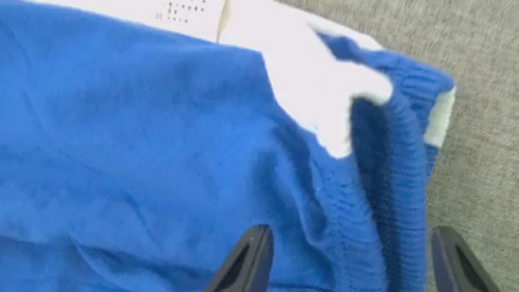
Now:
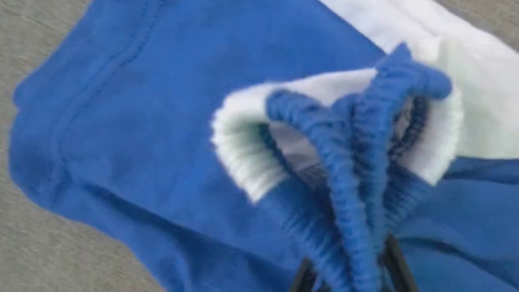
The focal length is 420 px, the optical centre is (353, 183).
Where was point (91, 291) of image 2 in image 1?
out of view
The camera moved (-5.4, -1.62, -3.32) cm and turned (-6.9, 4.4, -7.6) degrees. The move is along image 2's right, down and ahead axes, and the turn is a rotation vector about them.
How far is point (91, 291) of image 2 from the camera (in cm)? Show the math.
Match in image 1: out of view, so can't triangulate
Depth ≈ 19.1 cm
